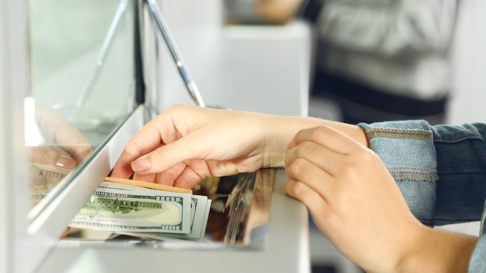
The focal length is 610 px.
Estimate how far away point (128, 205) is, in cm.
53.8
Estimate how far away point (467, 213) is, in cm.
66.2
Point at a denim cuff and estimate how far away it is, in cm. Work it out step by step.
Position in the image: (408, 161)
Opposite edges: (390, 121), (433, 222)
Size in pixels = sqrt((433 - 390)**2 + (222 - 121)**2) = 110 px
Real size ~ 11.0 cm
Distance from the camera = focal length * real size / size in pixels = 610 * 11.0 / 110 = 61.0 cm
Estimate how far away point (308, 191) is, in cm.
50.6
